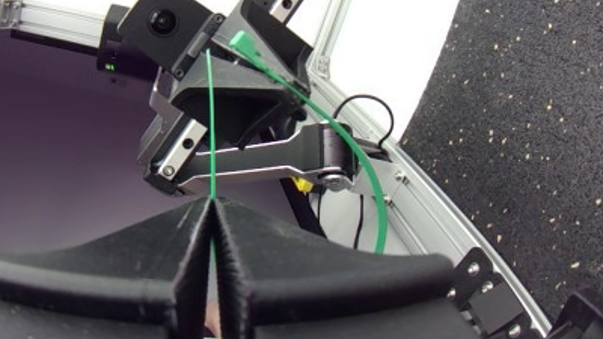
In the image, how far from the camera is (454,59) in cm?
43.0

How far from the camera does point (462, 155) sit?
40.9 cm

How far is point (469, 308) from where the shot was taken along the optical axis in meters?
0.28

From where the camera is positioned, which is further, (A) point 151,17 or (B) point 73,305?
(A) point 151,17

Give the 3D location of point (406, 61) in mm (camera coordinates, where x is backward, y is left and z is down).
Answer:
(-542, -184, -173)

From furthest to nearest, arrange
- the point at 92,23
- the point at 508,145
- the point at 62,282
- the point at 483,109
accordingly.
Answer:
the point at 92,23, the point at 483,109, the point at 508,145, the point at 62,282

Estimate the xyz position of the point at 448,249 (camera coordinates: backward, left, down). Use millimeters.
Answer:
(-378, -179, 99)

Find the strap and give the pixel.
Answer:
(211, 131)

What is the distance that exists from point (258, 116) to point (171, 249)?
0.12 metres

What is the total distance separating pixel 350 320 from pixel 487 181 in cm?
38.7

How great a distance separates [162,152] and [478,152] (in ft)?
1.18

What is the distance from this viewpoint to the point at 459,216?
0.39 m

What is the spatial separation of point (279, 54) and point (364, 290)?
152mm

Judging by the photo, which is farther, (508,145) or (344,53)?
(344,53)

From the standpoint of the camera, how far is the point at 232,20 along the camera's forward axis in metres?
0.15

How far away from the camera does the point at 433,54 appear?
48.2 centimetres

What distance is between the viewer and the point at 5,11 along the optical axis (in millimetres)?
452

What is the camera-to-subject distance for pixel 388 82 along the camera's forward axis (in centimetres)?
57.9
